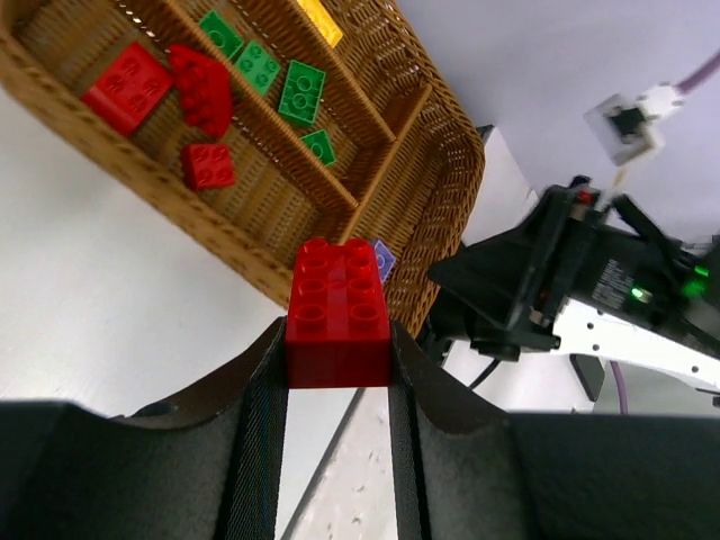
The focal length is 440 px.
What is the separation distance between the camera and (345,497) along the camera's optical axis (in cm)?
44.9

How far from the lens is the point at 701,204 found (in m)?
0.585

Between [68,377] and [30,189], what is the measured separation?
125 millimetres

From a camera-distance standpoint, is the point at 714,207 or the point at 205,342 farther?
the point at 714,207

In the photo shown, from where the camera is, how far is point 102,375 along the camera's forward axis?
0.305 meters

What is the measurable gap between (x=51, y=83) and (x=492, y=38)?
1.531 ft

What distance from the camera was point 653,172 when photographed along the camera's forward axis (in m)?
0.578

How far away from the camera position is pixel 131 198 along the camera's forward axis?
12.48 inches

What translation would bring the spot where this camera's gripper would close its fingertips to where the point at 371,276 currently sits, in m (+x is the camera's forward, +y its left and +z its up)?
(0.007, -0.011, 0.016)

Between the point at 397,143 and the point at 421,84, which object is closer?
the point at 397,143

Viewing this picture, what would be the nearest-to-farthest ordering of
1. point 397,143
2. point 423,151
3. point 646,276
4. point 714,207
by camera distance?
point 646,276 → point 397,143 → point 423,151 → point 714,207

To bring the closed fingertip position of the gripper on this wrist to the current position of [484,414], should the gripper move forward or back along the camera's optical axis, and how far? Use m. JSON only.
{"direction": "back", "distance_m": 0.077}

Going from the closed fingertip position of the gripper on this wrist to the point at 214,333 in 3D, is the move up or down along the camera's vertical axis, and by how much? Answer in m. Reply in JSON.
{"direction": "down", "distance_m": 0.032}

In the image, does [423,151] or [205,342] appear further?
[423,151]

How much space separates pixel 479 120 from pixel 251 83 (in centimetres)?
38.9

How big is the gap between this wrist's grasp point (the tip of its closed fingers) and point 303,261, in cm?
2.8

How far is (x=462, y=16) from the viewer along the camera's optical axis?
0.510 meters

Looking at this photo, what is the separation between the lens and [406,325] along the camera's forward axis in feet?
1.394

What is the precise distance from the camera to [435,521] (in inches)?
2.58

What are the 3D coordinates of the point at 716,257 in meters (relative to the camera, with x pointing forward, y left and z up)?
(0.210, -0.173, 0.008)

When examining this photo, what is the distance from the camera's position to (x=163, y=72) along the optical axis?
0.289 metres

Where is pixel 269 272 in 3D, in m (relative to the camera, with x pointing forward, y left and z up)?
(0.325, 0.066, 0.000)

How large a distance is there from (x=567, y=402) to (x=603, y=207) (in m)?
0.648

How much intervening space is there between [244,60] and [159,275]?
7.07 inches

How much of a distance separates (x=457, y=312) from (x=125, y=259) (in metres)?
0.320

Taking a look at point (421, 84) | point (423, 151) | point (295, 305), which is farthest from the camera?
point (423, 151)

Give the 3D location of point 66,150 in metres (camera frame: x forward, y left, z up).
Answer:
(0.290, 0.194, 0.082)
